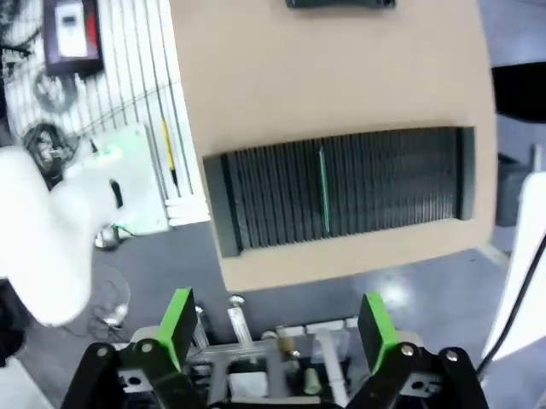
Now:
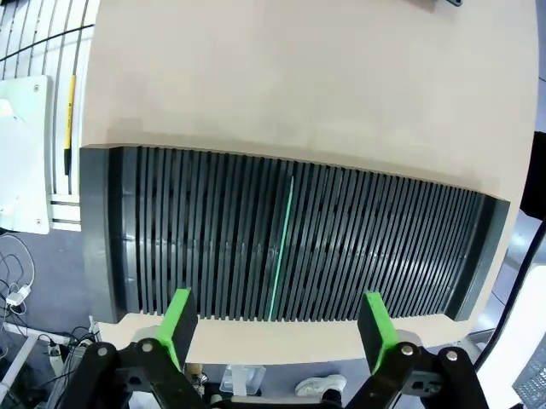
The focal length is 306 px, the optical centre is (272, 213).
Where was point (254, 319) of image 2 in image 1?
[321, 238]
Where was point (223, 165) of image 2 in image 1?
[283, 151]
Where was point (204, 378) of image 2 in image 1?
[296, 354]
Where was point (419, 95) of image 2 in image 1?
[388, 78]
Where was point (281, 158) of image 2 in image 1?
[313, 138]
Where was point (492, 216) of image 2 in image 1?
[463, 140]
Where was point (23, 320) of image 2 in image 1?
[121, 336]
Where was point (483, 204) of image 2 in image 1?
[455, 134]
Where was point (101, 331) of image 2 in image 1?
[224, 277]
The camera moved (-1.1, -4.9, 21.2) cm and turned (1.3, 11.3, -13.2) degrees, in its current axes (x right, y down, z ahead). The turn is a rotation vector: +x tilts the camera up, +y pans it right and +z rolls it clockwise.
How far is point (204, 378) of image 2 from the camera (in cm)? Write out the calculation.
In image 1: (296, 354)
Lens distortion: too large to triangulate
Depth by eye ≈ 146.5 cm
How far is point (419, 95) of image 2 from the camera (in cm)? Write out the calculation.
In image 1: (388, 78)
Lens distortion: too large to triangulate
Depth by eye ≈ 29.6 cm
